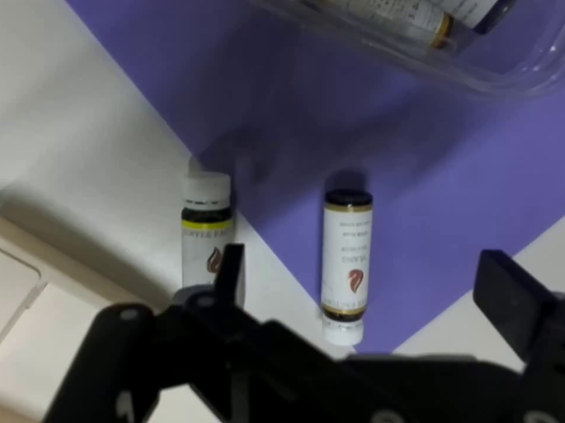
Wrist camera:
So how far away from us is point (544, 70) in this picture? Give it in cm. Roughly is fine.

23

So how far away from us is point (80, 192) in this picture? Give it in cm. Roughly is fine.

20

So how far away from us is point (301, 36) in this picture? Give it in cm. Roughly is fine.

20

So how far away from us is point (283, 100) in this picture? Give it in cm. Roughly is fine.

21

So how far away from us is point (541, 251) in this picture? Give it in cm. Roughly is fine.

27

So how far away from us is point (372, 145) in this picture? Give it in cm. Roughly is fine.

22

